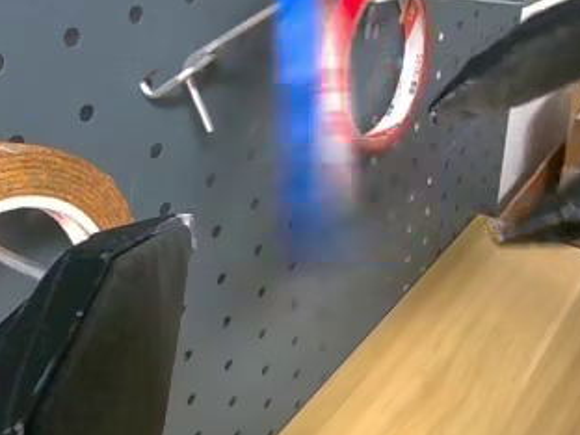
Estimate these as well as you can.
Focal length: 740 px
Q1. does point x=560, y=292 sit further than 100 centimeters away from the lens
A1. no

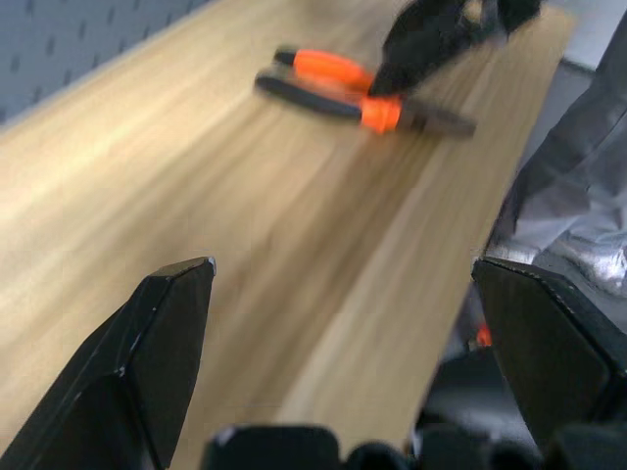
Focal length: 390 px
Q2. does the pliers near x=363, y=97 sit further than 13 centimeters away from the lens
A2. yes

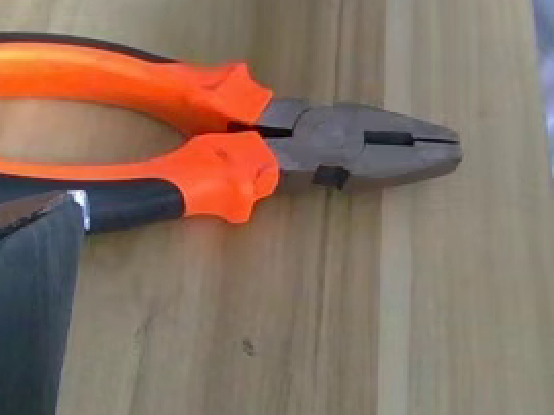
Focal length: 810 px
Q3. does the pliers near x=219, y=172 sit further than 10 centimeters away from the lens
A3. yes

